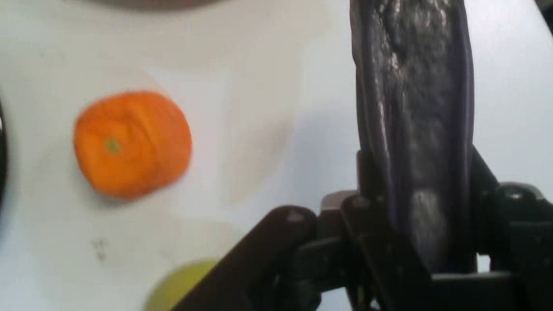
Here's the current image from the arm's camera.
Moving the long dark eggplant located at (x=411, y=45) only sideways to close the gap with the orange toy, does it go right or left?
left

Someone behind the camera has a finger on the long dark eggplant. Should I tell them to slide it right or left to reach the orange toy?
left

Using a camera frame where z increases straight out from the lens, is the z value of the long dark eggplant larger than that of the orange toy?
no

